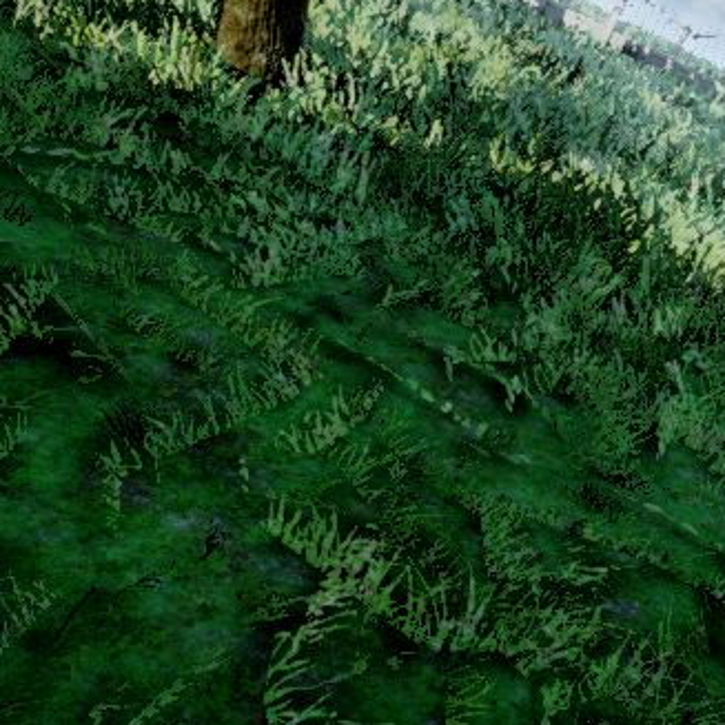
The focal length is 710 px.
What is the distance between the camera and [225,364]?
4.40 metres

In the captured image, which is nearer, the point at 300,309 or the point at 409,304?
the point at 300,309

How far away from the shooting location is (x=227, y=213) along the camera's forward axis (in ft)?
19.7

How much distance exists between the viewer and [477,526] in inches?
151

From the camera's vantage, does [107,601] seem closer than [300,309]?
Yes

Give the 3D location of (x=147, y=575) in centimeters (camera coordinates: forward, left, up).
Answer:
(299, 86, -88)

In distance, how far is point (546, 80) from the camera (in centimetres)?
1498

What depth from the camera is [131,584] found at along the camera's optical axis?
9.82 feet

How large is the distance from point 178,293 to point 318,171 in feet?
9.50

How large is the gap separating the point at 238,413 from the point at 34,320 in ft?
4.10

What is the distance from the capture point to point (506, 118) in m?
11.3

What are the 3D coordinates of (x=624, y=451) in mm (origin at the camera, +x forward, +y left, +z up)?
(4842, -1887, -643)

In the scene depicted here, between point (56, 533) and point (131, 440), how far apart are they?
26.2 inches

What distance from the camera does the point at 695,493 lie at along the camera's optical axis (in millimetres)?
4654

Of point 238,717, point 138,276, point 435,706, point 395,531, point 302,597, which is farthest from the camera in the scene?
point 138,276

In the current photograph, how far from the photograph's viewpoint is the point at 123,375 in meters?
4.06

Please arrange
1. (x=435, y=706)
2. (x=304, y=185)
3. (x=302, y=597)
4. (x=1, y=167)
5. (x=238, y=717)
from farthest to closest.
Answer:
1. (x=304, y=185)
2. (x=1, y=167)
3. (x=302, y=597)
4. (x=435, y=706)
5. (x=238, y=717)

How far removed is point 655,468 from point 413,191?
4216 mm

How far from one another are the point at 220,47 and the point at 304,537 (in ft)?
22.8

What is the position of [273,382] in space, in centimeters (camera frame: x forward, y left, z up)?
(425, 49, -13)

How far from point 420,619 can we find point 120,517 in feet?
4.59

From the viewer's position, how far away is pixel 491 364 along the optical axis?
5378 millimetres

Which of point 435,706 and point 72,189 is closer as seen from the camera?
point 435,706
